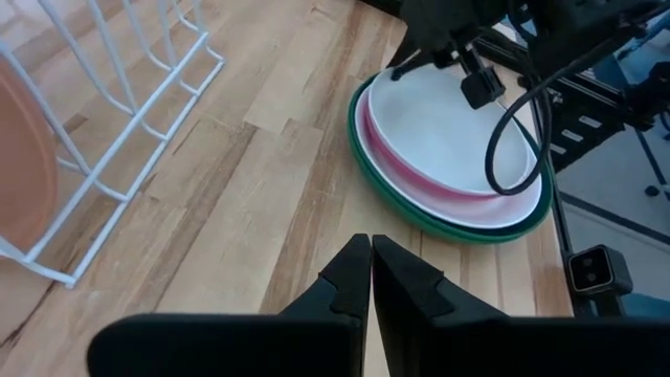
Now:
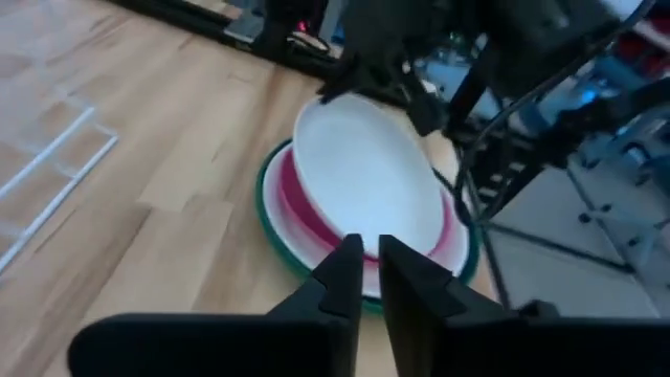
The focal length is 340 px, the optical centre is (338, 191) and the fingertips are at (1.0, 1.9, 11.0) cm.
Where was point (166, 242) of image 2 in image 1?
[270, 156]
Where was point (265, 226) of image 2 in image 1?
[357, 150]
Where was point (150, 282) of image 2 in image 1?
[260, 186]
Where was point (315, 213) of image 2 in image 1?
[392, 154]
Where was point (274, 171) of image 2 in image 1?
[360, 111]
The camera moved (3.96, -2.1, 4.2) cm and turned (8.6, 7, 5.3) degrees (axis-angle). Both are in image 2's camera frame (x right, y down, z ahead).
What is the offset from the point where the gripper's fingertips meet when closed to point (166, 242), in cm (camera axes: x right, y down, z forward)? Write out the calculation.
Match in image 1: (270, 156)
Lens distortion: small
With the camera's turn undone = (270, 156) rotated by (-8.6, -7, -5.3) degrees = (225, 215)
Parallax in x = 225 - 166 = 59 px
Pixels from centre = 225 - 338 = -113 px
Depth = (focal length × move right - pixels from centre × move ahead) / parallax = (340 × 3.96 - (-113) × 4.2) / 59 = (1346.4 - (-474.6)) / 59 = 1821 / 59 = 30.9 cm
Right of the camera = (x - centre x) × depth / focal length = (166 - 338) × 30.9 / 340 = -15.6 cm
Down from the camera = (y - centre y) × depth / focal length = (242 - 191) × 30.9 / 340 = 4.6 cm
From the fingertips = (right, down, depth) - fingertips = (-15.6, 4.6, 30.9) - (1.0, 1.9, 11.0) = (-16.6, 2.7, 19.9) cm
Between the fingers? no
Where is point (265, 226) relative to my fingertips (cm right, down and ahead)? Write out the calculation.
Match in image 1: (357, 150)
Lens distortion: small
With the camera's turn undone = (357, 150) rotated by (-8.6, -7, -5.3) degrees = (314, 202)
Parallax in x = 314 - 265 = 49 px
Pixels from centre = 314 - 338 = -24 px
Depth = (focal length × move right - pixels from centre × move ahead) / parallax = (340 × 3.96 - (-24) × 4.2) / 49 = (1346.4 - (-100.8)) / 49 = 1447.2 / 49 = 29.5 cm
Right of the camera = (x - centre x) × depth / focal length = (265 - 338) × 29.5 / 340 = -6.3 cm
Down from the camera = (y - centre y) × depth / focal length = (226 - 191) × 29.5 / 340 = 3.0 cm
From the fingertips = (right, down, depth) - fingertips = (-6.3, 3.0, 29.5) - (1.0, 1.9, 11.0) = (-7.3, 1.1, 18.5) cm
Between the fingers? no
